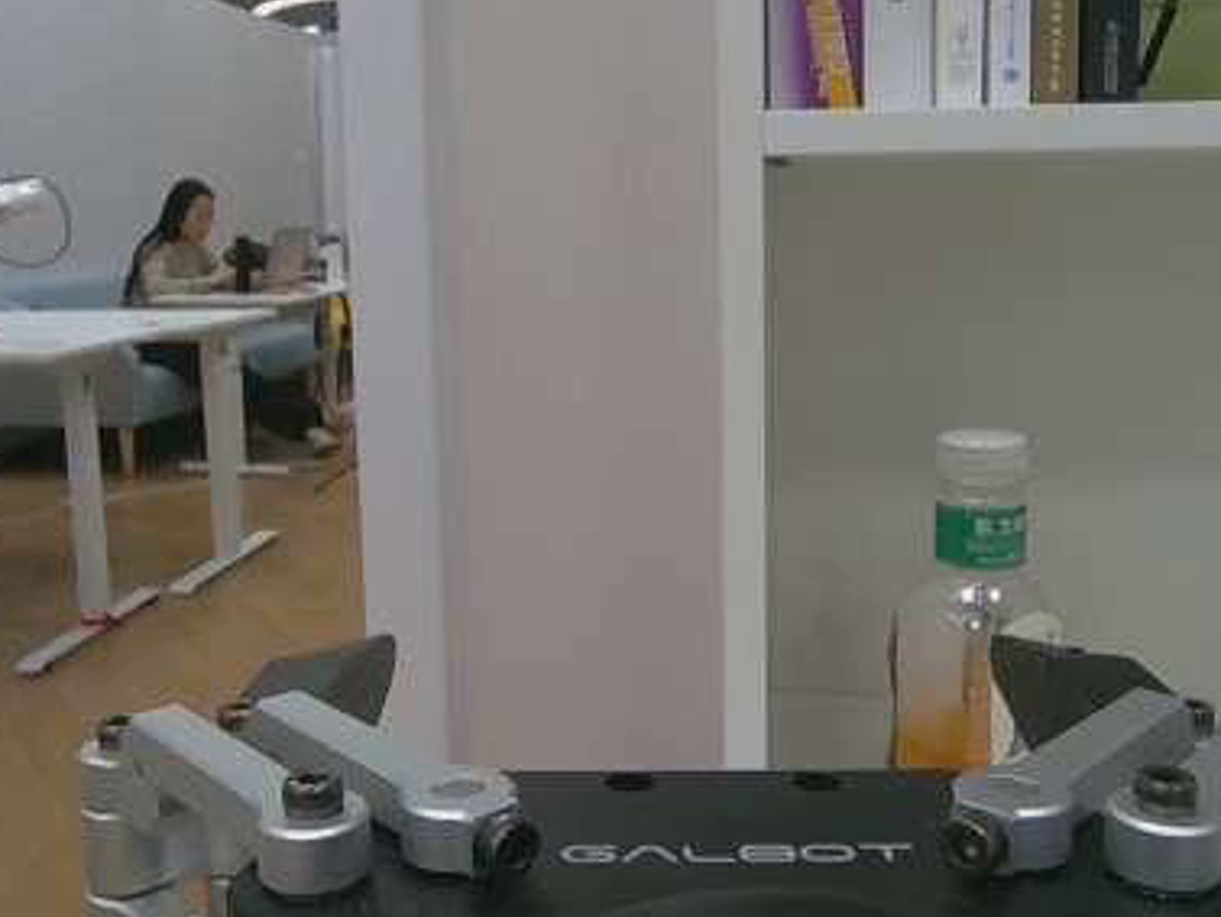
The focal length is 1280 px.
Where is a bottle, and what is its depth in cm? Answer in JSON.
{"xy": [953, 724], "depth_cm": 56.5}
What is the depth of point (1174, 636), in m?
0.77
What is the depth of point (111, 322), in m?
3.71
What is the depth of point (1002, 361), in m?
0.76
